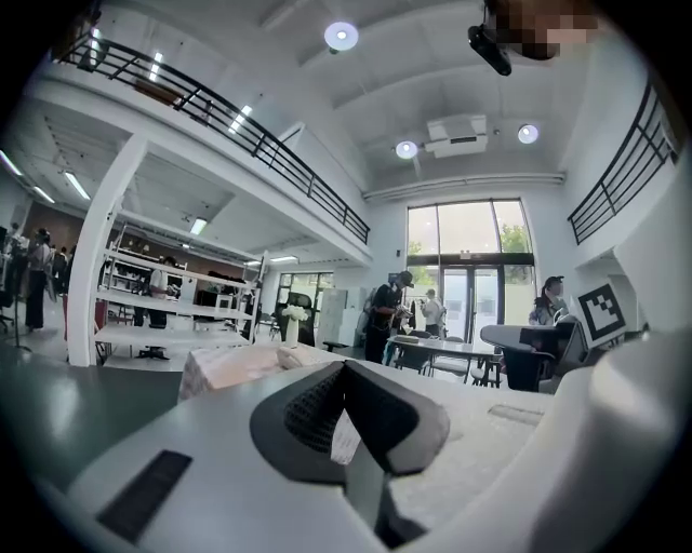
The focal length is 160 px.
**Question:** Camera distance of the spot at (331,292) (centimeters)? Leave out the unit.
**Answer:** 482.1

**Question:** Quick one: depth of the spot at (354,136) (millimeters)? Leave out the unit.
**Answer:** 3833

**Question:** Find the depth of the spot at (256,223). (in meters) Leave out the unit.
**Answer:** 3.174

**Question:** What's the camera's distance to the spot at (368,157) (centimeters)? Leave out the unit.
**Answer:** 449.5

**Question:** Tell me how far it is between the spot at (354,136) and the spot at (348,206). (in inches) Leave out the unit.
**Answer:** 88.8

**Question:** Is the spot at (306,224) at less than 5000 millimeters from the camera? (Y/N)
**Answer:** Y

